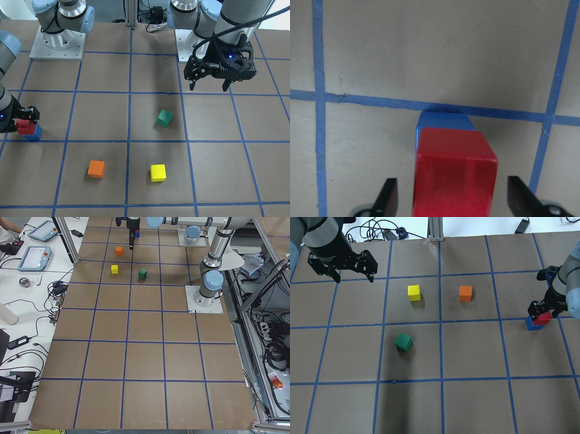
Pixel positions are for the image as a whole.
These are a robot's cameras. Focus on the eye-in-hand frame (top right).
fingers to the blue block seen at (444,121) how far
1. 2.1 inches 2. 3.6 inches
1. 2.1 inches

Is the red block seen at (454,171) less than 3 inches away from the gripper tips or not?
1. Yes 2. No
1. Yes

